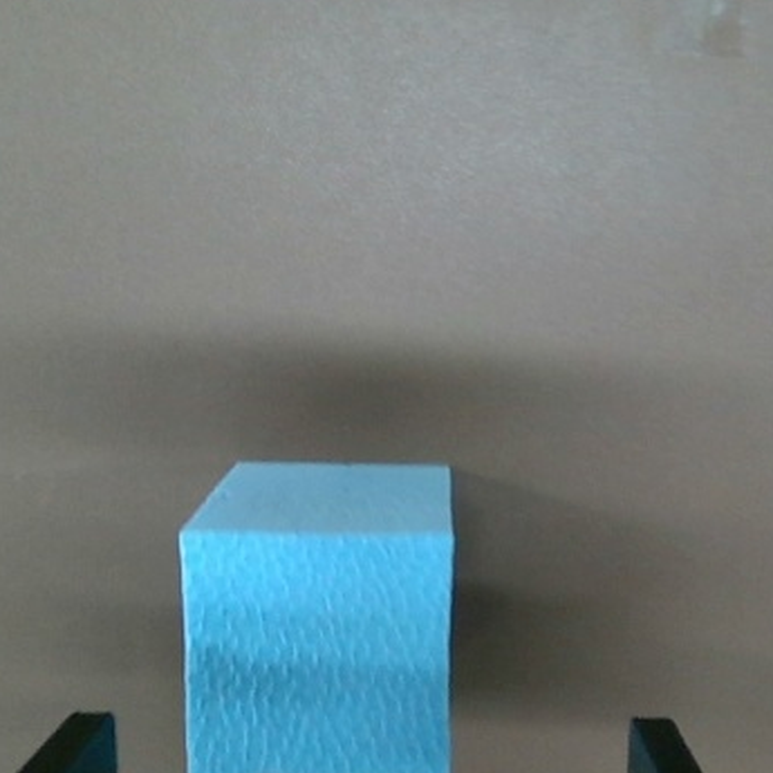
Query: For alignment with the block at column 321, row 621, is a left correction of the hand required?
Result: Yes
